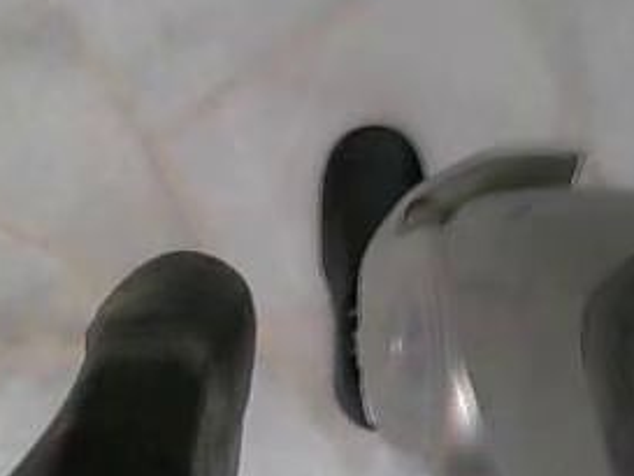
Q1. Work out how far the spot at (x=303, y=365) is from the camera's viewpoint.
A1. 59.4 centimetres.

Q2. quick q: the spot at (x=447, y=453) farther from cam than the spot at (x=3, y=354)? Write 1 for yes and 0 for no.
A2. 0

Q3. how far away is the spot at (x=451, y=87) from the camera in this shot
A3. 58.7 centimetres.

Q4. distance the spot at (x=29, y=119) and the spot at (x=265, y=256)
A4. 16.6 centimetres.

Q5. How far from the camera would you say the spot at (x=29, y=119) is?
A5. 57.9 centimetres.

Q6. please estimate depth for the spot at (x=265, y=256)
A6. 58.9 centimetres.

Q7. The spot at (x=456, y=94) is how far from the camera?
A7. 58.8 centimetres.

